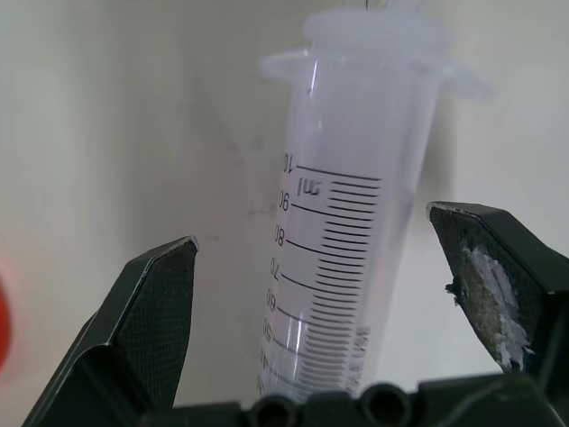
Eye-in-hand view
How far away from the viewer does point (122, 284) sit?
71 mm.
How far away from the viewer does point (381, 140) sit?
83 mm.
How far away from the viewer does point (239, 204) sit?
122 mm.
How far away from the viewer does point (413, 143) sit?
87 mm.
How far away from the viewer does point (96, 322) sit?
63 mm.
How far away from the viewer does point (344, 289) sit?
89 mm.
